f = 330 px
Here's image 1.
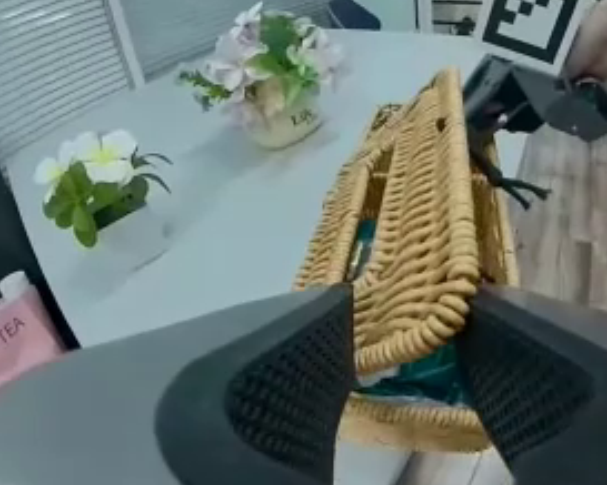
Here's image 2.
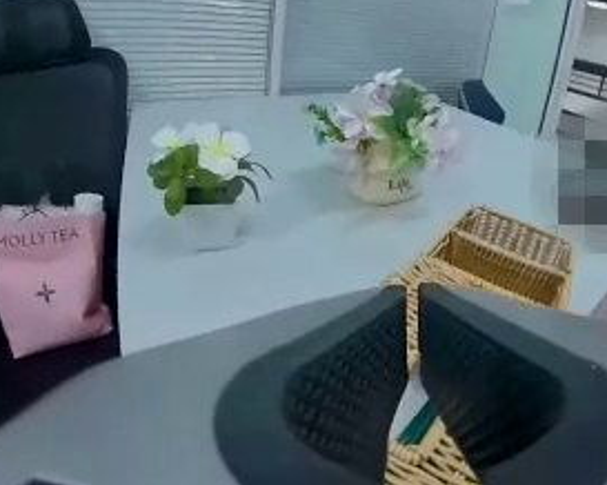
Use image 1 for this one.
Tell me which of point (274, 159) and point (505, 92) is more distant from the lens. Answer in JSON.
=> {"result": "point (274, 159)"}
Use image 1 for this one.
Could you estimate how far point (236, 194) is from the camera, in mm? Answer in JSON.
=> {"result_mm": 449}
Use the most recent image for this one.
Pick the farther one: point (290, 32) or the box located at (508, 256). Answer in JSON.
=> {"result": "point (290, 32)"}
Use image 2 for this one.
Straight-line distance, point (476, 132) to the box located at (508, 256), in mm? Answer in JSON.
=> {"result_mm": 704}
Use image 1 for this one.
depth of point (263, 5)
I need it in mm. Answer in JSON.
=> {"result_mm": 1083}
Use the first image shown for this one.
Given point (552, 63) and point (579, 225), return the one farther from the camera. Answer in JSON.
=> {"result": "point (579, 225)"}
